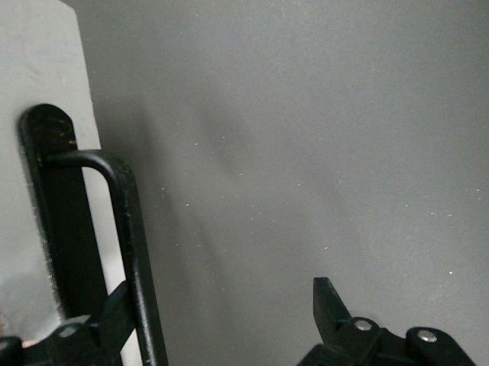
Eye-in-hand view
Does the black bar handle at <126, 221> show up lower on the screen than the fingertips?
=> No
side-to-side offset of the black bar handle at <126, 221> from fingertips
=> Left: 4.2 cm
